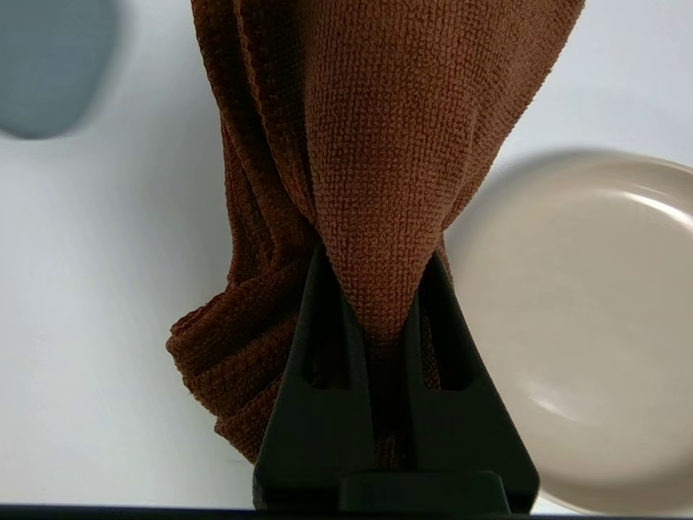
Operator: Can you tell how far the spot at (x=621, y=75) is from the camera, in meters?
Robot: Approximately 0.338 m.
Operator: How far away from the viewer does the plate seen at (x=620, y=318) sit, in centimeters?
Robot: Approximately 31.2 cm.
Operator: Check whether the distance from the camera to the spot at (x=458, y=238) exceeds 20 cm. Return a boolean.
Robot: True
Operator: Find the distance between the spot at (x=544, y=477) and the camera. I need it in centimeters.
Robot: Approximately 29.2 cm.
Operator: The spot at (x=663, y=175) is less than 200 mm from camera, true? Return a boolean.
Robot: False
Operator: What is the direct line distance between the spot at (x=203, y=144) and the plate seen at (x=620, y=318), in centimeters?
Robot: Approximately 31.1 cm.
